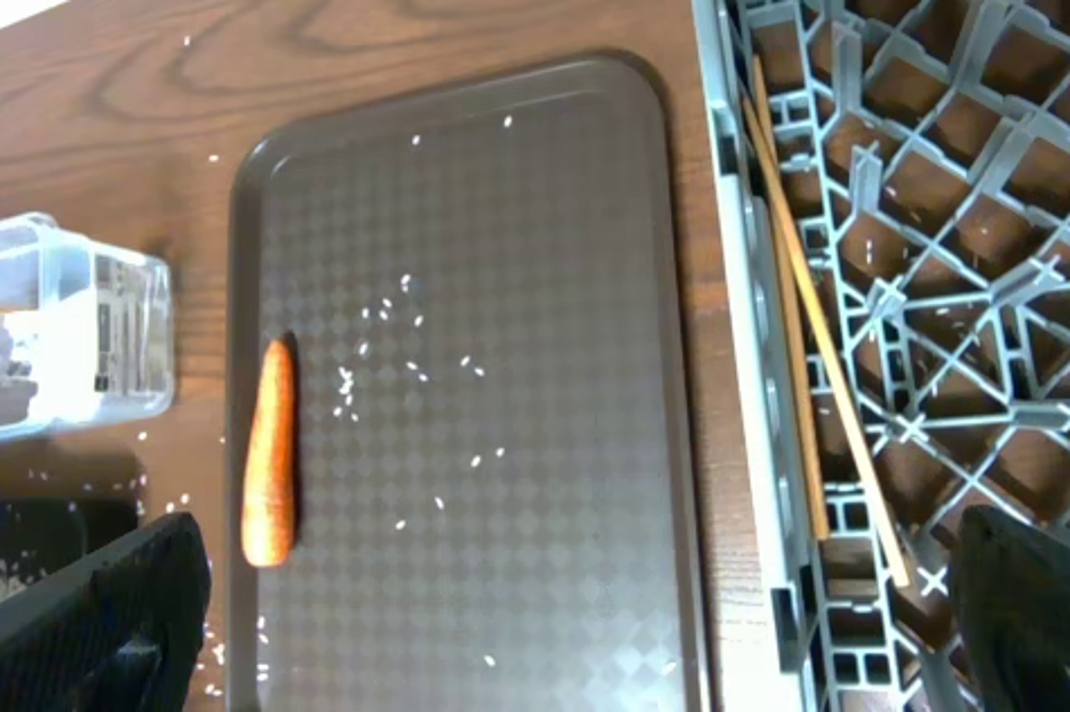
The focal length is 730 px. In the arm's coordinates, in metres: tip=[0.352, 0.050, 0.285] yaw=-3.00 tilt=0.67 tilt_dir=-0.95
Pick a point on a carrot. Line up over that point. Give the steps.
Carrot: pixel (266, 512)
Spot straight below the gripper: (759, 473)
Error right in the picture ≈ -0.299 m
Error up in the picture ≈ -0.037 m
Picture right, in the arm's axes = (cos(yaw), sin(yaw)) = (cos(-3.00), sin(-3.00)) = (-0.990, -0.141)
Picture up, in the arm's axes = (-sin(yaw), cos(yaw)) = (0.141, -0.990)
Move = error right × picture right + error up × picture up = -0.299 × (-0.990, -0.141) + (-0.037) × (0.141, -0.990) = (0.291, 0.079) m
Goal = tip + move = (0.352, 0.050) + (0.291, 0.079) = (0.643, 0.129) m
Distance to move = √(0.291² + 0.079²) = 0.302 m
Lined up before moving (within 0.02 m)? 0.302 ≥ 0.02, so no
